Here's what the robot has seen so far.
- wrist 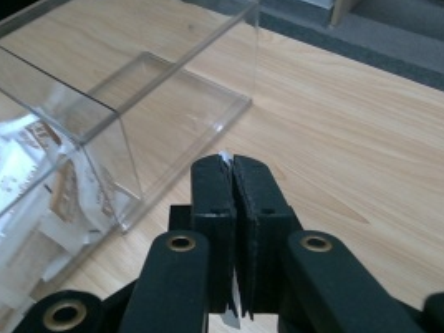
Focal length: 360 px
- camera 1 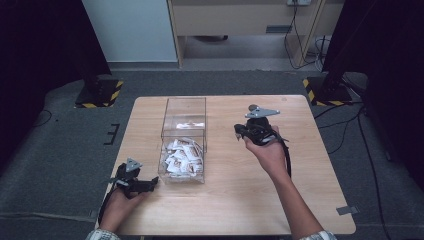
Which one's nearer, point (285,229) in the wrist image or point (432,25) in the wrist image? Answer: point (285,229) in the wrist image
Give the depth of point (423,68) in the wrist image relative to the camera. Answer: ~132.0 cm
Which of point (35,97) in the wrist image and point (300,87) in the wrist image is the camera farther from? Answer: point (300,87) in the wrist image
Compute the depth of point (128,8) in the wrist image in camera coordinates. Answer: ~37.1 cm
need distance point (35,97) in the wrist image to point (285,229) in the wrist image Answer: ~24.9 cm
